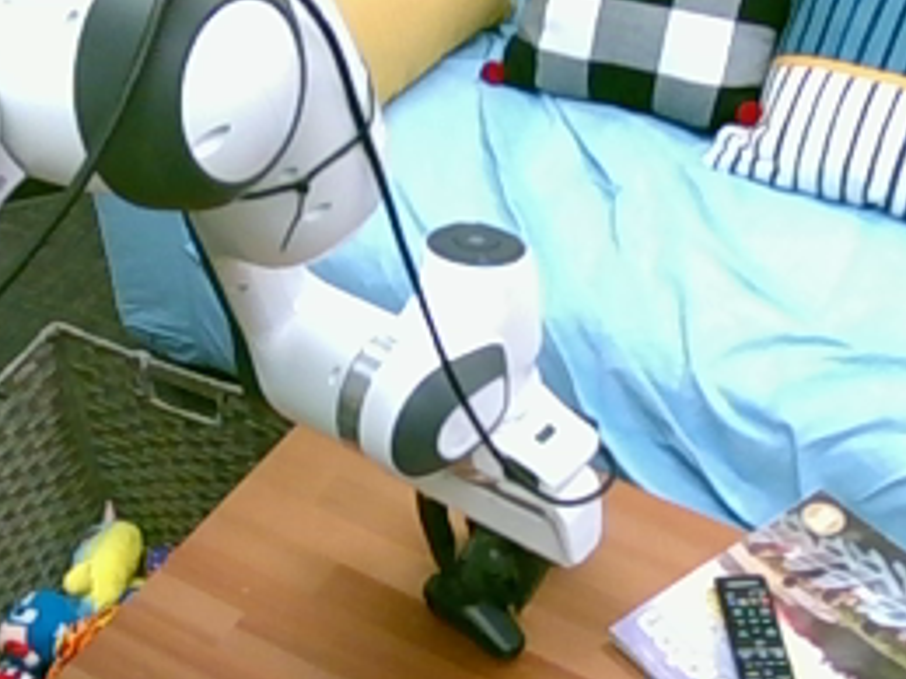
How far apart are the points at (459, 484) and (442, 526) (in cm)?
7.8
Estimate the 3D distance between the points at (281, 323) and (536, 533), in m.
0.274
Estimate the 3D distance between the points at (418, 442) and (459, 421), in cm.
3.0
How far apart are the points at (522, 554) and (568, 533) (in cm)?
8.0
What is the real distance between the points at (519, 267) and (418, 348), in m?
0.094
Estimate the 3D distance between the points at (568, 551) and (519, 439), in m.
0.100
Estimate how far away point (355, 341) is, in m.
0.941
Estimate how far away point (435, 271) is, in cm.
94.5
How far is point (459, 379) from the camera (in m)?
0.919
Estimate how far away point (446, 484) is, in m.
1.129
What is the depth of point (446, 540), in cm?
120.1
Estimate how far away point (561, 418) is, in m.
1.049
